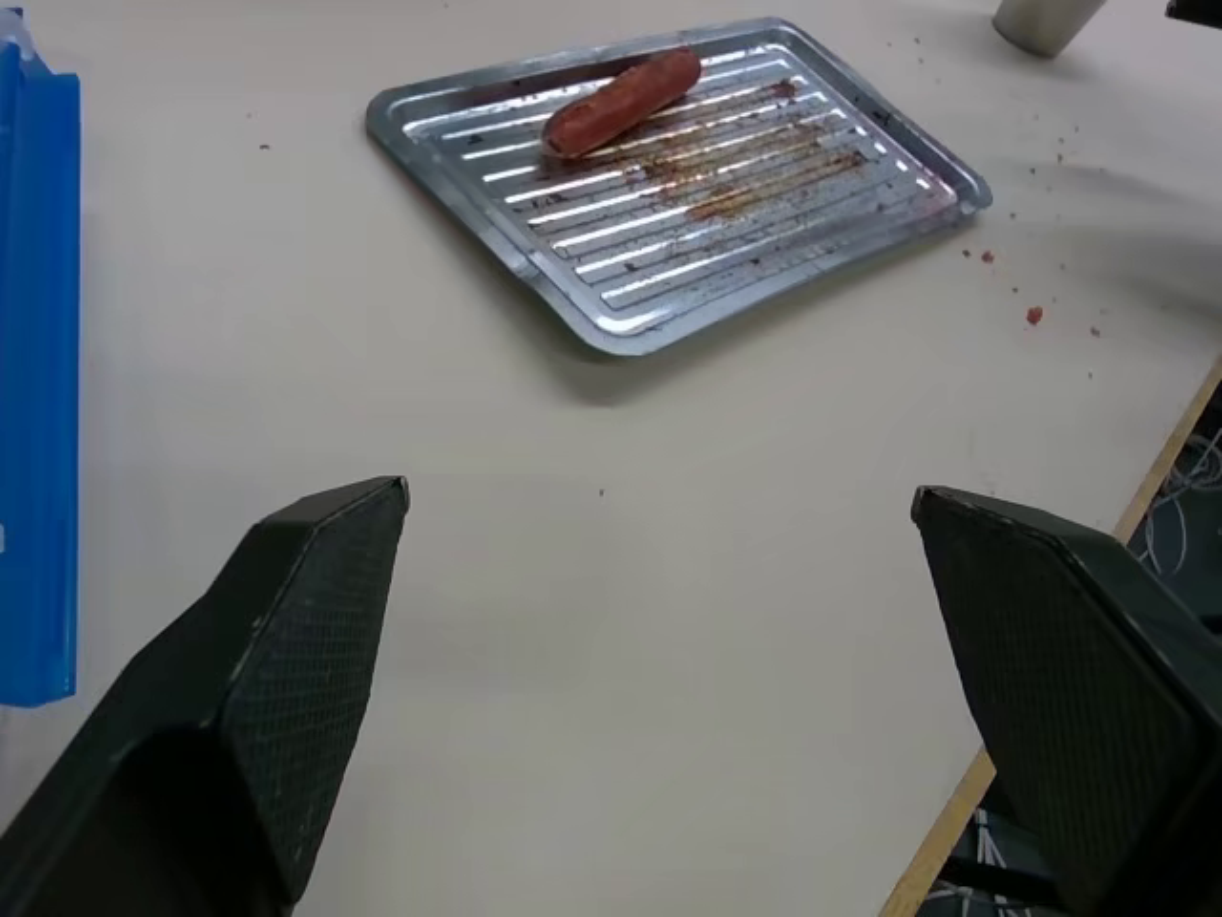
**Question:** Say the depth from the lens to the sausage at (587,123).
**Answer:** 29.3 centimetres

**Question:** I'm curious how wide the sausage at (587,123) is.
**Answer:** 2.0 centimetres

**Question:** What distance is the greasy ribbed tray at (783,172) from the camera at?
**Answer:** 33.3 centimetres

